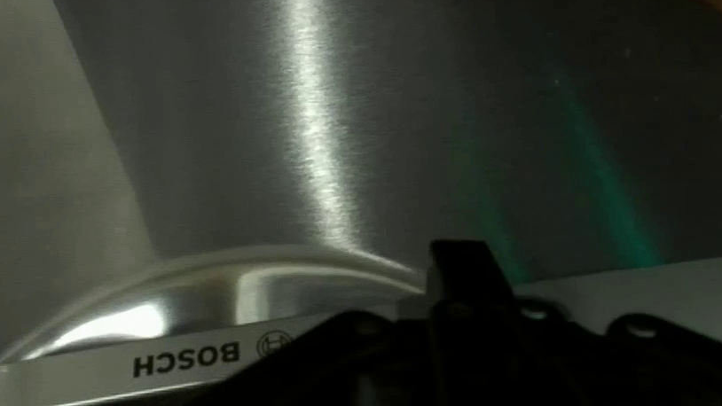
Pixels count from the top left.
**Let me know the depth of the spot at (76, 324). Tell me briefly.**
23.8 cm from the camera.

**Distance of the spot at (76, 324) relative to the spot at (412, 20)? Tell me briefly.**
26.7 cm or so.

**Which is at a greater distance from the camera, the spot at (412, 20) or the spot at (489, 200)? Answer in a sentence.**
My answer is the spot at (412, 20).

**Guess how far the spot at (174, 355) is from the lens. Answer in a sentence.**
I'd say 20.7 cm.

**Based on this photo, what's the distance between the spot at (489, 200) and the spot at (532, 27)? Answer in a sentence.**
It comes to 15.8 cm.

